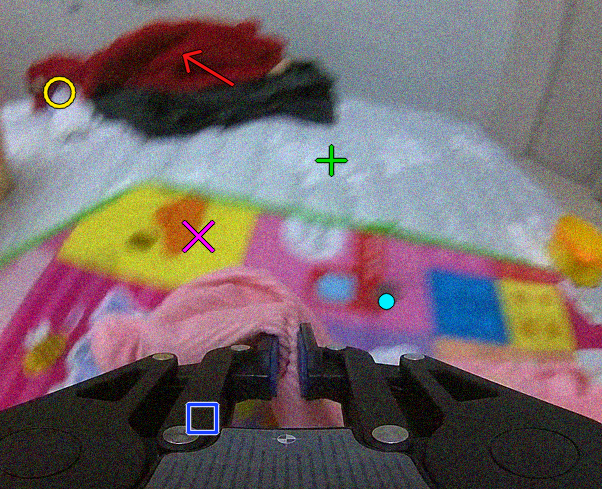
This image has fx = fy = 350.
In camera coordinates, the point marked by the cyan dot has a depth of 32.6 centimetres.
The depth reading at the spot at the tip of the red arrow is 63.2 centimetres.
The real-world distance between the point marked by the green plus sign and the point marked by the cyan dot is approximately 30.9 centimetres.
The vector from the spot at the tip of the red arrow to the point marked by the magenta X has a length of 49.1 centimetres.
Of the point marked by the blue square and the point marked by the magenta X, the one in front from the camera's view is the point marked by the blue square.
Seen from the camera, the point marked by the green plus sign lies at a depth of 56.7 centimetres.
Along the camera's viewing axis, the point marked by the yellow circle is 60.9 centimetres out.
